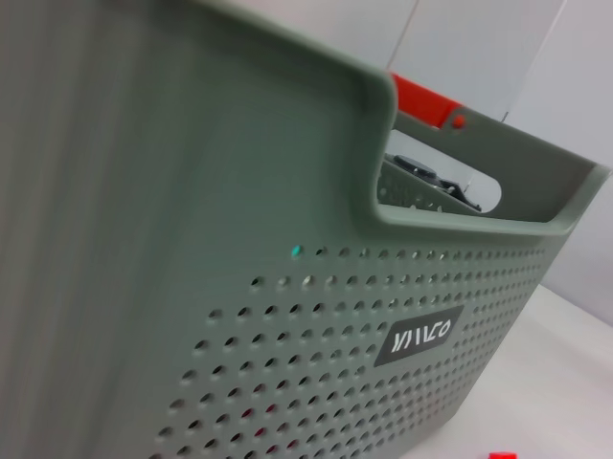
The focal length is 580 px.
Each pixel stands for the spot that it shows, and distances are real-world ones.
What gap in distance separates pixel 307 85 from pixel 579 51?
0.875m

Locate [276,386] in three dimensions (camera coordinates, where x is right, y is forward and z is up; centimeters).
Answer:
(-0.8, 19.1, -5.0)

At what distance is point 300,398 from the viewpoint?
8.04 inches

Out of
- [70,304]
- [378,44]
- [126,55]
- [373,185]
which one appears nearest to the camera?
[126,55]

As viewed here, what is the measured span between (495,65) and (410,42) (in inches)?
9.29

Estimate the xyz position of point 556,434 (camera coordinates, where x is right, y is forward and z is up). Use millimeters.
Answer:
(197, 454, -155)

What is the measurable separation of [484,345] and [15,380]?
0.260m

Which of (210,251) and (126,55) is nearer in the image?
(126,55)

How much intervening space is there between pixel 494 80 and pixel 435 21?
22.6cm

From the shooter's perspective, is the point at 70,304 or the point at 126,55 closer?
the point at 126,55

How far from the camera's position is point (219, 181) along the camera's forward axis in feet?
0.431

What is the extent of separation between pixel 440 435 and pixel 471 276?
175 mm

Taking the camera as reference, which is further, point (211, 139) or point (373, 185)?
point (373, 185)

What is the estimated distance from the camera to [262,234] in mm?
150

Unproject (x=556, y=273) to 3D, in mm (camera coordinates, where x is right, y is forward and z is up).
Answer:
(387, 892, -61)

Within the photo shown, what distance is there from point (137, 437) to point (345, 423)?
0.333ft

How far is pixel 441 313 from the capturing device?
0.814ft

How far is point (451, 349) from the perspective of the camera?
28.4 centimetres

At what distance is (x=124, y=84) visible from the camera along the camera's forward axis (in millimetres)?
113

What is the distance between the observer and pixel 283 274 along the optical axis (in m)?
0.164

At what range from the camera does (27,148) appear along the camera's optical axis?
12.2cm

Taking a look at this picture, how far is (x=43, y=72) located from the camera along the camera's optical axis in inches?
4.51

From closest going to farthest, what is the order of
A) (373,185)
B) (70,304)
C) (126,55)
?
(126,55) < (70,304) < (373,185)
